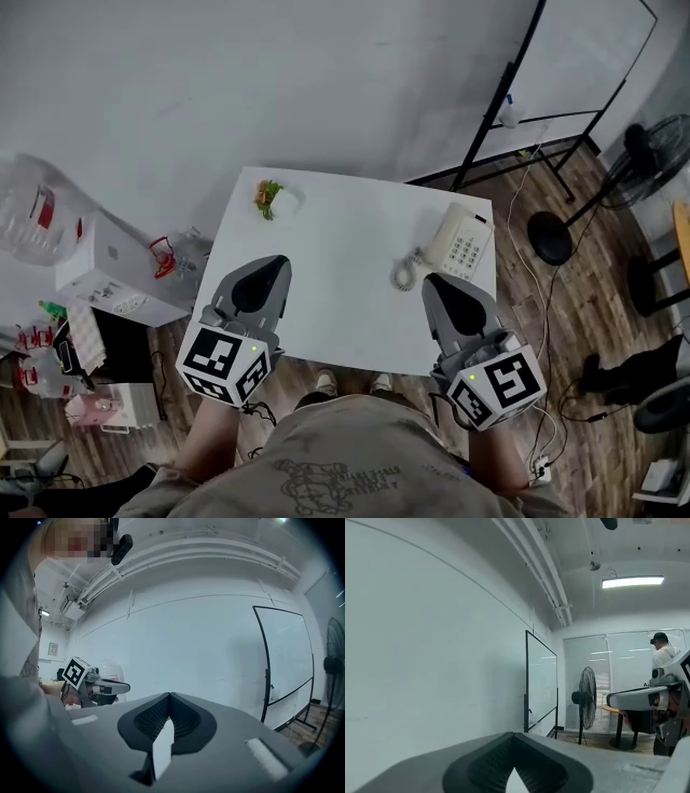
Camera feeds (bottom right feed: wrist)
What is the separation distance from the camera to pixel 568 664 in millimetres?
2855

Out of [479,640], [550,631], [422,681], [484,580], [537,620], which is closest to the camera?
[422,681]

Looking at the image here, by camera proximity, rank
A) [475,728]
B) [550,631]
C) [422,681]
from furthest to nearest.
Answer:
[550,631] > [475,728] > [422,681]

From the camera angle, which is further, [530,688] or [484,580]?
[484,580]

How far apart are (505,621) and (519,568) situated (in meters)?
1.349

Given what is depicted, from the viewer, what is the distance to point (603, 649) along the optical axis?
2.521 meters

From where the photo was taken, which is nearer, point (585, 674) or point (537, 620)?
point (585, 674)

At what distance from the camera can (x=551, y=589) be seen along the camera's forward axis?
1.861 meters

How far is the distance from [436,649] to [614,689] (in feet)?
10.275

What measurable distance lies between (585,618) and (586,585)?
0.795m

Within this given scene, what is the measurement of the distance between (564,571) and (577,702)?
2.506 metres

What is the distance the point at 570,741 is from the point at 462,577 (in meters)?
2.969

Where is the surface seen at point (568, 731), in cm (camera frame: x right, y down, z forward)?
(124.7, 176.0, 243.1)

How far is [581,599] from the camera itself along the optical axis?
9.761 ft

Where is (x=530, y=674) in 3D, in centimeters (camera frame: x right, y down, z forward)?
(11.7, 16.1, 104.9)

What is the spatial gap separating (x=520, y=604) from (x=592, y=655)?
2.002 m

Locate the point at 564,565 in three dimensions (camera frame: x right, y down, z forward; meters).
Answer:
(0.992, -1.914, 2.265)

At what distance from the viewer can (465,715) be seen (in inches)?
29.65

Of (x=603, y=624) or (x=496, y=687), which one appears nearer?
(x=496, y=687)

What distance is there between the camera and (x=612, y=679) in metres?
2.290

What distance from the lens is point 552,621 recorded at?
10.822 ft

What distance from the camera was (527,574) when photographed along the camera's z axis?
2.293 metres

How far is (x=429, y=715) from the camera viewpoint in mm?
546
